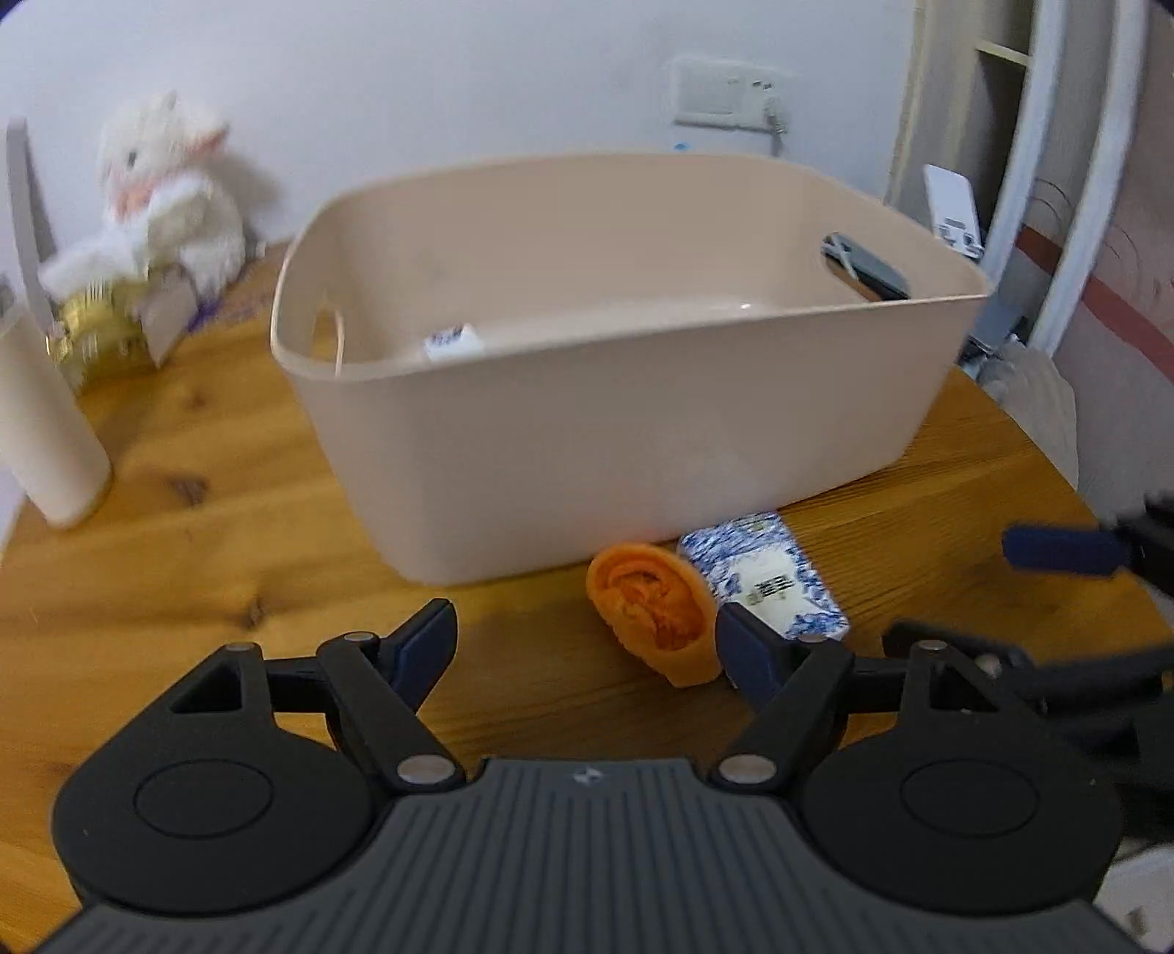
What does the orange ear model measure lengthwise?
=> about 2.5 in
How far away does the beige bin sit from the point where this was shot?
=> about 5.4 in
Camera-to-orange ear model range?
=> about 7.5 in
